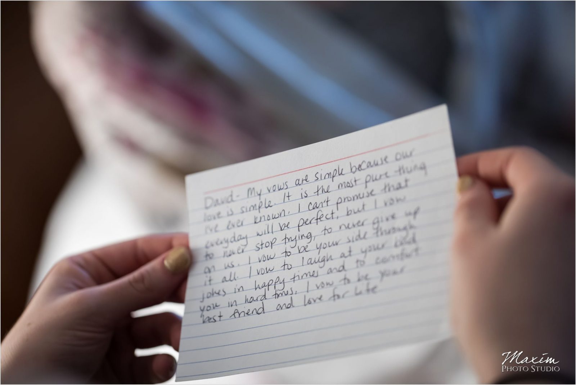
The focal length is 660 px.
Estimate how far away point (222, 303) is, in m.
0.330
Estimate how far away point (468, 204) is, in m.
0.300
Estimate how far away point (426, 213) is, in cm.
30.4
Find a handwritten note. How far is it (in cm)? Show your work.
Location: (321, 251)
Endpoints: (181, 340), (455, 168)
Apparent size = √((455 - 181)² + (340 - 168)²) = 324 px
Actual size ≈ 15.4 cm
Distance from the camera = focal length · actual size / apparent size = 660 · 15.4 / 324 = 31.4 cm
